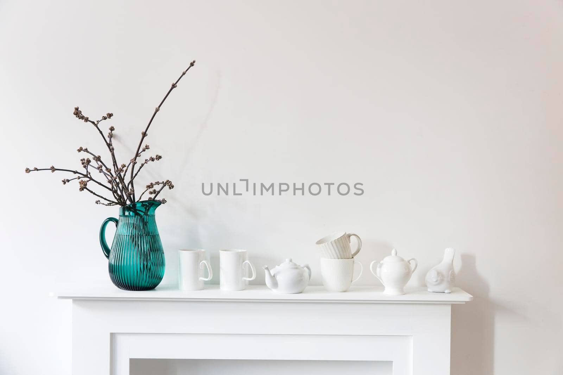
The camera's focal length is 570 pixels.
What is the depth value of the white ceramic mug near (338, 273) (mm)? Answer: roughly 1477mm
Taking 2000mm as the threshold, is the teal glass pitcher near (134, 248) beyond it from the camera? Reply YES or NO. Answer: NO
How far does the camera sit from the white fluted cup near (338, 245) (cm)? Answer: roughly 149.2cm
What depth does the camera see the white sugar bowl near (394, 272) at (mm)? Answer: roughly 1451mm
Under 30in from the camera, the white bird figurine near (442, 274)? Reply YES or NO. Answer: NO
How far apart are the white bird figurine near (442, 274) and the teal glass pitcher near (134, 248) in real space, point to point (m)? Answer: roughly 0.804m
